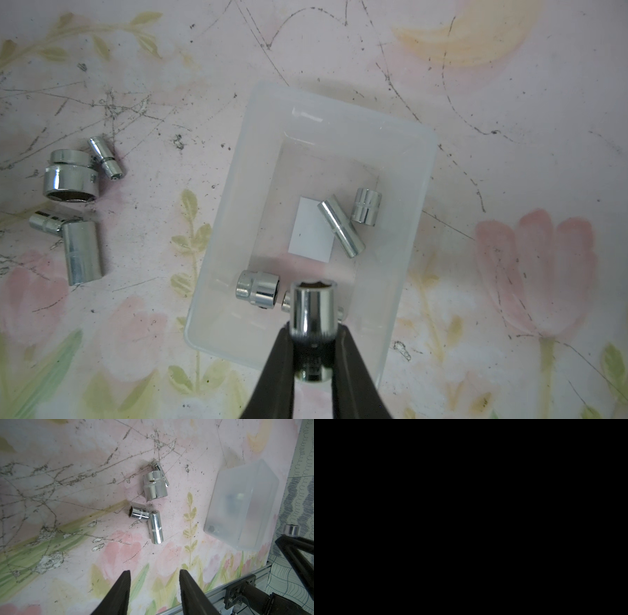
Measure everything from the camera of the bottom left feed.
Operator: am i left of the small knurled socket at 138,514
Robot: No.
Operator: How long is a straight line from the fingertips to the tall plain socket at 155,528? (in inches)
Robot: 2.9 inches.
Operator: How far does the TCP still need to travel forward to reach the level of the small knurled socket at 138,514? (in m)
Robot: 0.070 meters.
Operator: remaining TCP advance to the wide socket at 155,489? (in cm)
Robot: 7.8 centimeters.
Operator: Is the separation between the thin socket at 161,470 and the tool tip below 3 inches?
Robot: No.
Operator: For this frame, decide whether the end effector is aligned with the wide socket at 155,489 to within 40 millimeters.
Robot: No.
